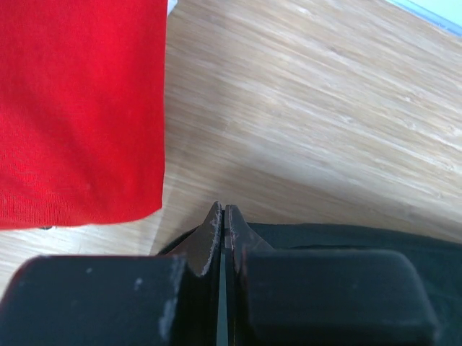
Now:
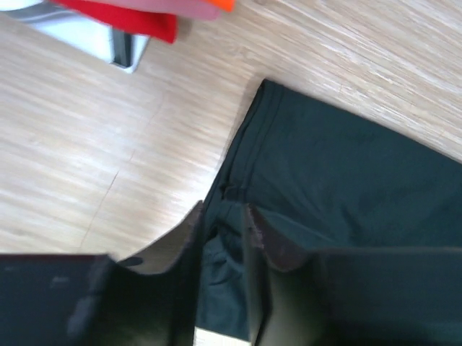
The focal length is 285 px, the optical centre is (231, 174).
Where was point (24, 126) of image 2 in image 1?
out of view
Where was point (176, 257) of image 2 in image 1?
on the gripper
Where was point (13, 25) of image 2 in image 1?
out of view
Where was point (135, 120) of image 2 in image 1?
hidden
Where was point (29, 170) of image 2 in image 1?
out of view
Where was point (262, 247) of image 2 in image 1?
on the gripper
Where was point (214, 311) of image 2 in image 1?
out of view
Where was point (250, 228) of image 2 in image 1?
on the gripper
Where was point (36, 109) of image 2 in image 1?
out of view
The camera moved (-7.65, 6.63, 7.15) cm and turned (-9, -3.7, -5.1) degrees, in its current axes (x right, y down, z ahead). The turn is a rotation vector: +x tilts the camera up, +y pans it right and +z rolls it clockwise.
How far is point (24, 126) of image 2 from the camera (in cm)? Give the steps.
In image 1: out of view, so can't triangulate
Estimated depth ≈ 21.0 cm
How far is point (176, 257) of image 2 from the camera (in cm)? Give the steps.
In image 1: it moves with the camera, so can't triangulate
Estimated depth ≈ 7.8 cm
